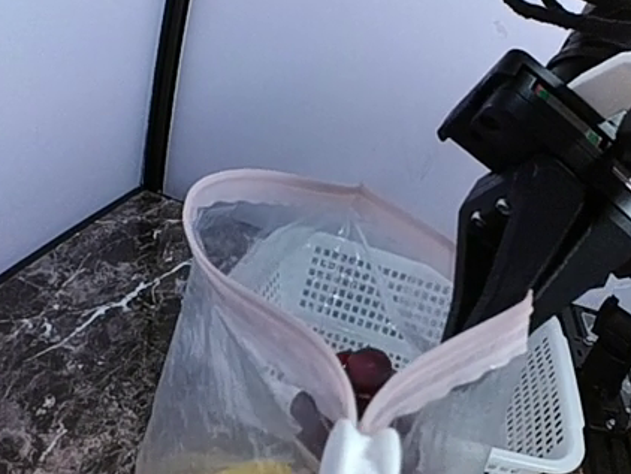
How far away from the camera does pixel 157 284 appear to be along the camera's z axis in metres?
0.624

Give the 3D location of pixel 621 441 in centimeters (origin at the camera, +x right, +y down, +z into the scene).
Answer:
(36.6, 25.5, 51.3)

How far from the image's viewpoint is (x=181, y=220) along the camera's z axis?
77.7 cm

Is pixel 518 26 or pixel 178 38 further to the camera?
pixel 178 38

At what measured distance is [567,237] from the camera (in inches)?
6.09

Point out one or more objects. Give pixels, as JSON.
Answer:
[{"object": "white slider", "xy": [361, 465]}]

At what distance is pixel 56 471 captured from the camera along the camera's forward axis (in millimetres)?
363

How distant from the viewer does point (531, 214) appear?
0.508 feet

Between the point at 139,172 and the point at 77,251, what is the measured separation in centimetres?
26.7

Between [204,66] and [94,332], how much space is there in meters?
0.488

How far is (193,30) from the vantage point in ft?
2.610

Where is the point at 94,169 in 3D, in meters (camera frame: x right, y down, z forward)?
(-0.341, -0.100, 0.738)

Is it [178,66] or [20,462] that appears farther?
[178,66]

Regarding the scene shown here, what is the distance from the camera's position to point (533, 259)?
0.501 feet

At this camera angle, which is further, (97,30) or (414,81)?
(414,81)

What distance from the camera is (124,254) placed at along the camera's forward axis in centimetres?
66.2

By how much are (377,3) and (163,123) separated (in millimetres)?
414

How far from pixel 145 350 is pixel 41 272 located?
0.618 feet
